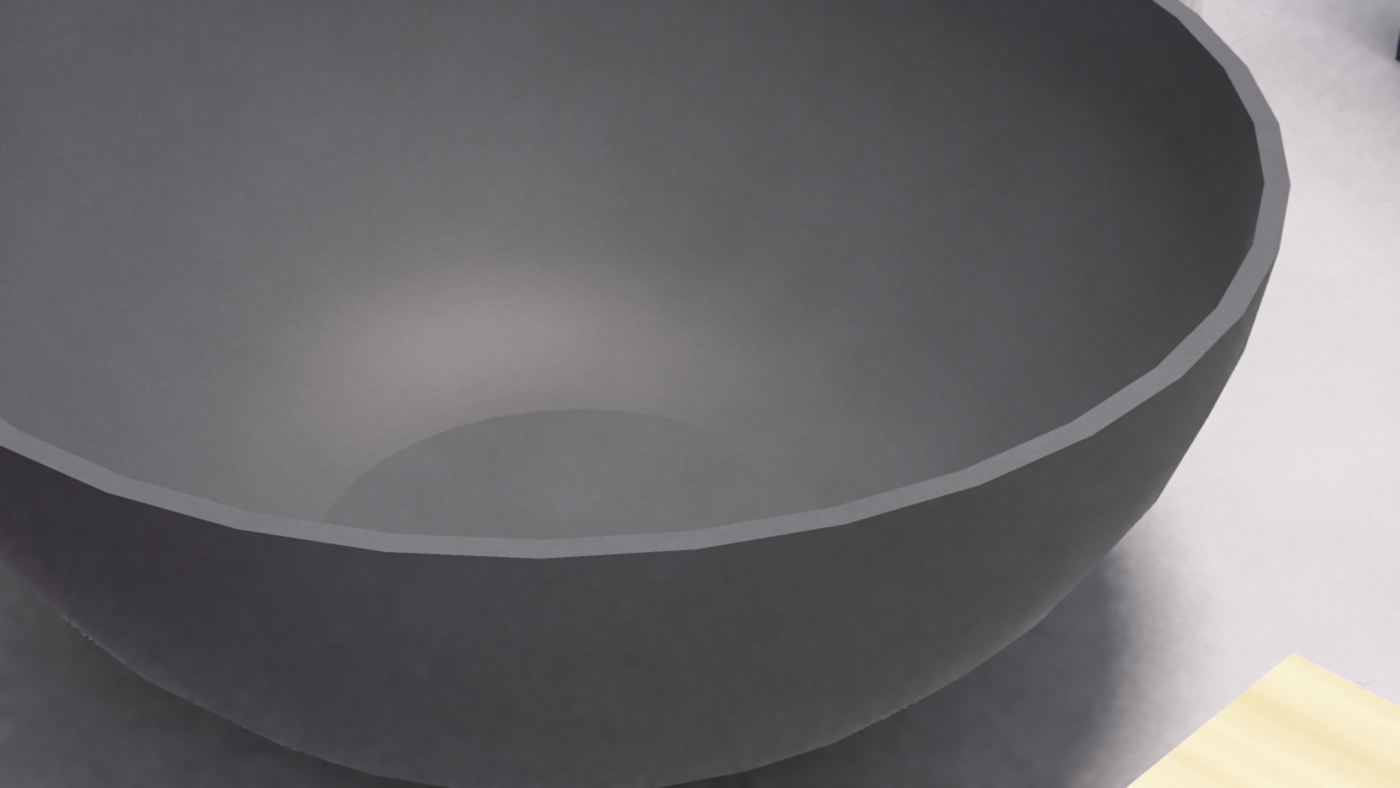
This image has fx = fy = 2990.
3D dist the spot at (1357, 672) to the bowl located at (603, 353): 4.6 in
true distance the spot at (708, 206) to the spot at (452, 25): 1.8 in
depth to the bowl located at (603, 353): 16.9 in
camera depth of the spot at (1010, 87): 16.2 in
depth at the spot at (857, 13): 16.7 in
